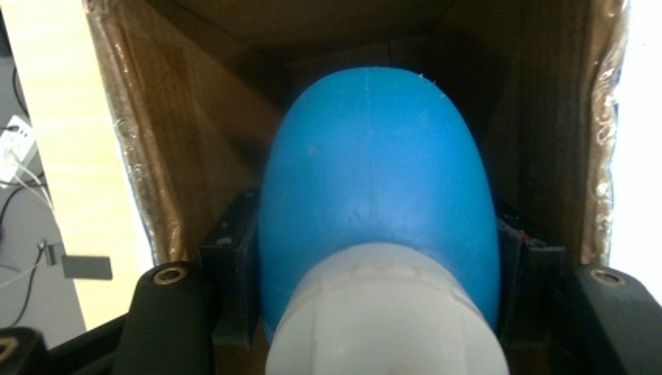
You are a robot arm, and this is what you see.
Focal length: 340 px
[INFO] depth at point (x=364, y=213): 7.2 centimeters
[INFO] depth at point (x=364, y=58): 22.6 centimeters
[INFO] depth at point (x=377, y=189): 7.2 centimeters
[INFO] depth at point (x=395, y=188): 7.3 centimeters
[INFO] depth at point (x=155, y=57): 8.9 centimeters
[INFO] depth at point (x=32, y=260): 109.9 centimeters
